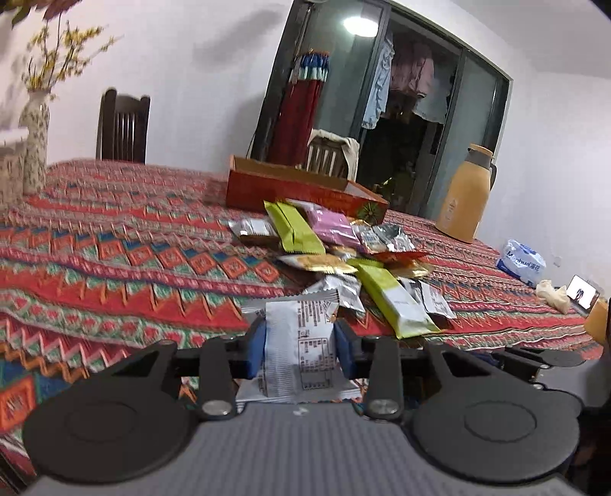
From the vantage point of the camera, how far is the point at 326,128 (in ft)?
6.753

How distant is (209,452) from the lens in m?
0.043

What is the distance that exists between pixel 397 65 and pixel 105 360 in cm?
336.4

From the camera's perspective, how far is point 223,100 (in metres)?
1.712

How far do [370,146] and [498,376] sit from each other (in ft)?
12.831

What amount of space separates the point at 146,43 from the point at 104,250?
1.965 metres

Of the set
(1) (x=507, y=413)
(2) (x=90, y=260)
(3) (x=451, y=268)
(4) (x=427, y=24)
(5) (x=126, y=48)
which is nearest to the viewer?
(1) (x=507, y=413)

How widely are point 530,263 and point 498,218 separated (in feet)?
7.995

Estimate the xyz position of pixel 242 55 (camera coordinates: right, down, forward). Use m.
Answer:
(-0.408, -1.379, 1.592)

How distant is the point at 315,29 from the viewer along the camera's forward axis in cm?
169.0

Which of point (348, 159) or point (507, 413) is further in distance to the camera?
point (348, 159)

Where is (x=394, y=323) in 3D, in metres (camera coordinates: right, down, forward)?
(0.088, 0.064, 0.255)

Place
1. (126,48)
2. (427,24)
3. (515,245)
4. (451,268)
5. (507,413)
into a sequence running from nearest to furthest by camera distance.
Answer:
(507,413) < (451,268) < (515,245) < (126,48) < (427,24)

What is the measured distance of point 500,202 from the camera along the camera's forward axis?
241.9 centimetres

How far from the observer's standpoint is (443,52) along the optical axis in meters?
2.070

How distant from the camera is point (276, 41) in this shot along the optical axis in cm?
158.8

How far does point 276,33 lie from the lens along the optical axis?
1556 mm

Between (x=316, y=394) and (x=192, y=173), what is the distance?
27.19 inches

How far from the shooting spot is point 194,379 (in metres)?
0.158

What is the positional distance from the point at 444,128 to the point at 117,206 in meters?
2.656

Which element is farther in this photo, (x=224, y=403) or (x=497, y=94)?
(x=497, y=94)

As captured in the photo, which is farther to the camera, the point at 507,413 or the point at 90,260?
the point at 90,260

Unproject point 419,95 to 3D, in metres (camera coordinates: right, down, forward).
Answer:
(1.220, -1.654, 2.446)
